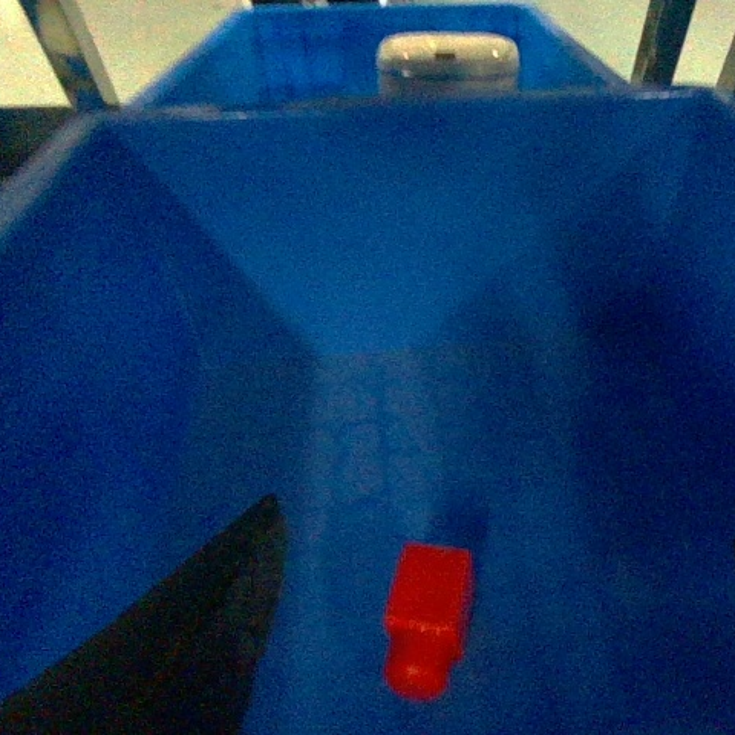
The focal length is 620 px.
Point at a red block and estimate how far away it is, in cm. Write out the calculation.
Pixel: (424, 616)
Endpoints: (412, 698), (438, 548)
Apparent size = √((438 − 412)² + (698 − 548)²) = 152 px
Actual size ≈ 5.7 cm
Depth = focal length × actual size ÷ apparent size = 620 × 5.7 ÷ 152 = 23.2 cm
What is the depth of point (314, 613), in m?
0.29
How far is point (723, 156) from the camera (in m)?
0.33
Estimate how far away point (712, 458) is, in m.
0.36
